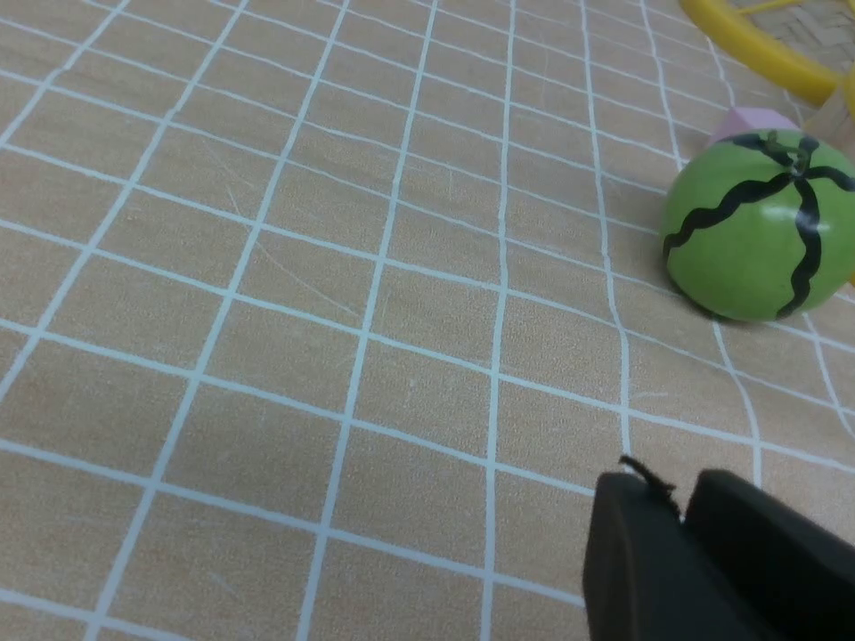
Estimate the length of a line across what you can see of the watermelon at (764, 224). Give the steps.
True span ≈ 7.2 cm
Edges: (742, 133), (787, 315)
Span in the image = √((787 − 742)² + (315 − 133)²) = 187 px
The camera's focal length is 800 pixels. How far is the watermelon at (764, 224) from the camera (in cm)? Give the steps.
Distance = focal length × true span / span in the image = 800 × 7.2 / 187 = 30.8 cm
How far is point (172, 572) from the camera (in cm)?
20.0
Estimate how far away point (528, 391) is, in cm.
27.6
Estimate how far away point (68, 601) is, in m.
0.188
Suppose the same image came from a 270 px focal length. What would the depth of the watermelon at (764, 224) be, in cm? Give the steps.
Distance = focal length × true span / span in the image = 270 × 7.2 / 187 = 10.4 cm
